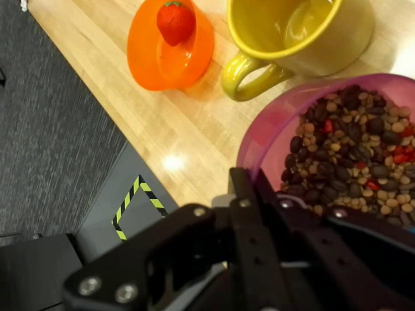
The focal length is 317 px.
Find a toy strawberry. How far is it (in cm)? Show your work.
Location: (175, 23)
Endpoints: (158, 29), (194, 14)
Apparent span = sqrt((194 - 158)**2 + (29 - 14)**2) = 39 px
Physical span ~ 4.6 cm
Depth = focal length * physical span / apparent span = 317 * 4.6 / 39 = 37.4 cm
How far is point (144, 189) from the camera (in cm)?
200.0
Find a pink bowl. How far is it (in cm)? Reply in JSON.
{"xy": [402, 92], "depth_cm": 17.3}
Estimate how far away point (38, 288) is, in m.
2.055
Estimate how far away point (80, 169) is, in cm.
251.3
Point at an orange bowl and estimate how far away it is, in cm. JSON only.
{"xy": [155, 56], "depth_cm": 43.5}
